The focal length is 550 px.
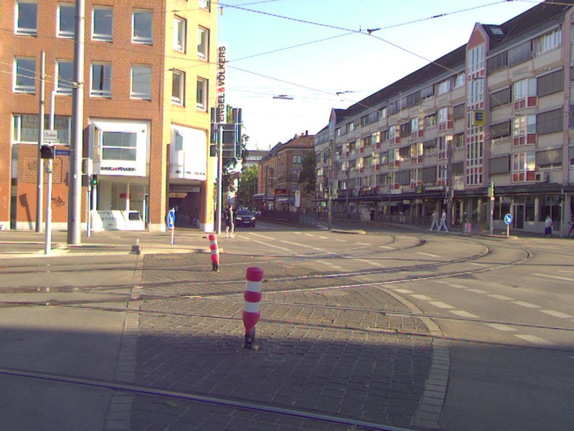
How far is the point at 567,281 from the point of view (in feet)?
39.2

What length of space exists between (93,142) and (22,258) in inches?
780

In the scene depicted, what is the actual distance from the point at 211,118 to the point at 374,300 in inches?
1029

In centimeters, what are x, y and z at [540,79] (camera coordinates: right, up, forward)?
(2050, 1073, 4783)

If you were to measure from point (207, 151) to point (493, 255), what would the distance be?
19119 mm

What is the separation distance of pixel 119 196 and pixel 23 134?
1127cm

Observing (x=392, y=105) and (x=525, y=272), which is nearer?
(x=525, y=272)

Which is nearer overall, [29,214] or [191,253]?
[191,253]

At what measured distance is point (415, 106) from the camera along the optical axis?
68922 mm

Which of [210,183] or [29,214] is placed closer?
[29,214]

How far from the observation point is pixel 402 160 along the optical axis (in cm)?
7349

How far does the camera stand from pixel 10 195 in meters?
30.2

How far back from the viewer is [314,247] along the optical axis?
19258 millimetres

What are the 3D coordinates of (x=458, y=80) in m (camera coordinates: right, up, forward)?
(17.59, 13.49, 59.59)

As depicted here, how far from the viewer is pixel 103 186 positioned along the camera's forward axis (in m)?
35.6

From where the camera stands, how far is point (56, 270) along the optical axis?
417 inches

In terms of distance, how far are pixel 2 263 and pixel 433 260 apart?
1113cm

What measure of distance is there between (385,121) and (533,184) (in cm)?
3372

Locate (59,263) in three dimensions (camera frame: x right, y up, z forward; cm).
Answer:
(-520, -105, 1205)

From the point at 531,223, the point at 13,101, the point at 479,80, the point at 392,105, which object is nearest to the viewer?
the point at 13,101

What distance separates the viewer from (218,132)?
33.0 m

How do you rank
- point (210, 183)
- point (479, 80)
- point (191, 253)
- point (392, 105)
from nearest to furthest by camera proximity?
point (191, 253) → point (210, 183) → point (479, 80) → point (392, 105)

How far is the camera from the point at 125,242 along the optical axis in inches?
722
